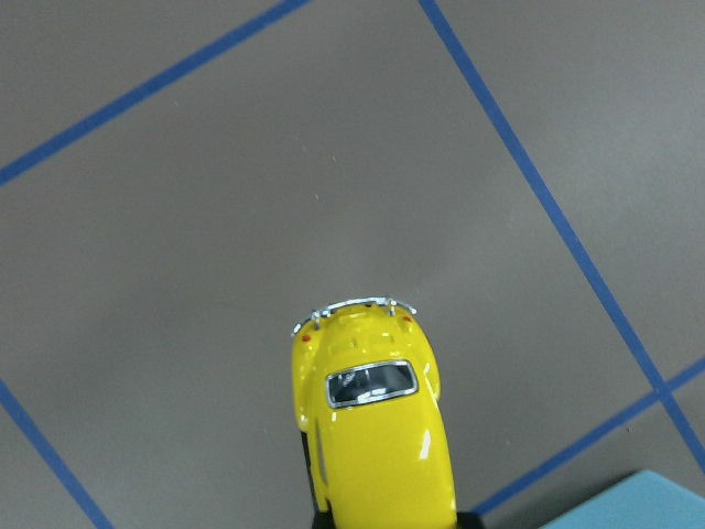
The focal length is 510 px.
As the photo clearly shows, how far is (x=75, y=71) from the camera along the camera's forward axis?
33.9 centimetres

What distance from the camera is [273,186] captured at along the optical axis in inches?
13.93

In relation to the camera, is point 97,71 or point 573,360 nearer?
point 97,71

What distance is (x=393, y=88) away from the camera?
35.5cm

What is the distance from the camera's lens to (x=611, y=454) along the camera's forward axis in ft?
1.263

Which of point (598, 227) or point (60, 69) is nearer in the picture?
point (60, 69)

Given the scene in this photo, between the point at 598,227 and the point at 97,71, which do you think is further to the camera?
the point at 598,227

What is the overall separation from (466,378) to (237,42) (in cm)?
28.7

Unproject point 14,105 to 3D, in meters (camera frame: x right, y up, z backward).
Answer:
(-0.225, 0.105, -0.338)

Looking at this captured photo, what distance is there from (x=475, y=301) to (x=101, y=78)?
11.81 inches

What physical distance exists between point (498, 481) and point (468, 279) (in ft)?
0.506

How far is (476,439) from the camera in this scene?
0.376 meters

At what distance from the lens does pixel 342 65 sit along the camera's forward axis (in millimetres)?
352

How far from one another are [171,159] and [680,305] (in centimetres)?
38.5

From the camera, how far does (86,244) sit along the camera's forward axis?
1.138 feet

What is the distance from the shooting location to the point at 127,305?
1.154 feet

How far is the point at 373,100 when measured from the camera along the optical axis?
0.355 m

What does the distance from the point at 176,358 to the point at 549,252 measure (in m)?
0.277

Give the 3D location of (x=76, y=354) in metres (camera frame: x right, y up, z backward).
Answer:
(-0.191, -0.063, -0.351)

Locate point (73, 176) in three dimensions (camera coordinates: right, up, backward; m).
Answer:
(-0.189, 0.058, -0.343)
